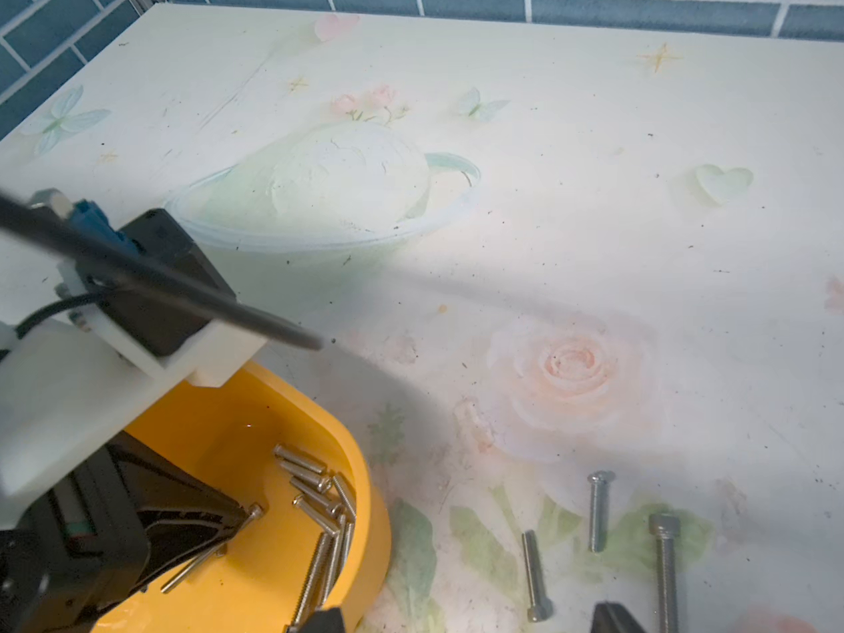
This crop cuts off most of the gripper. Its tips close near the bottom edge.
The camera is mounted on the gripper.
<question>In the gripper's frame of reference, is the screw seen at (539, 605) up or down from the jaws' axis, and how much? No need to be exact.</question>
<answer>down 4 inches</answer>
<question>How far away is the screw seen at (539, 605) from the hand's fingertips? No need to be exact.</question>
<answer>5 inches</answer>
